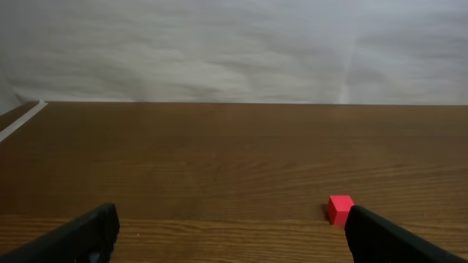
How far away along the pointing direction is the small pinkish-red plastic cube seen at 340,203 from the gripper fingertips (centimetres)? Approximately 16.6 centimetres.
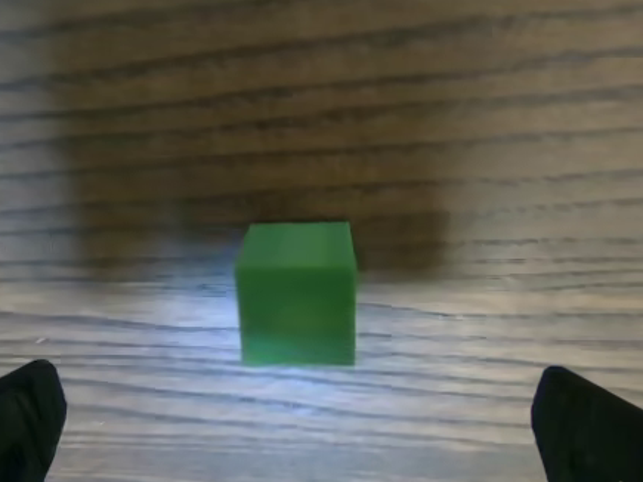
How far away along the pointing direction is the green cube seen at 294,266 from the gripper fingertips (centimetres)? Approximately 1.5 centimetres.
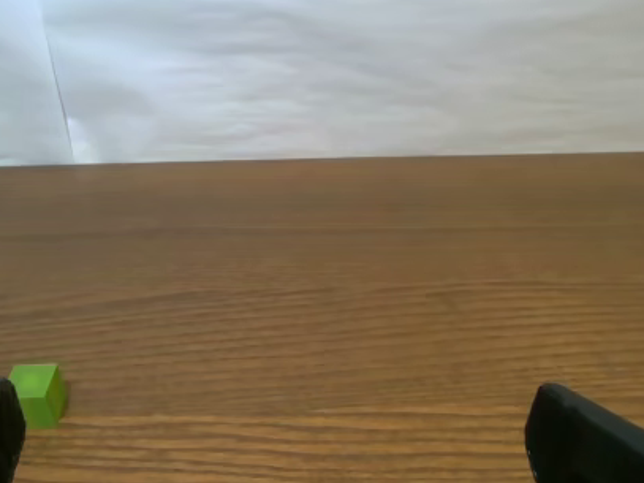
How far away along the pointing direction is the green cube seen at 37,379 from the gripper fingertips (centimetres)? Approximately 15.6 centimetres.
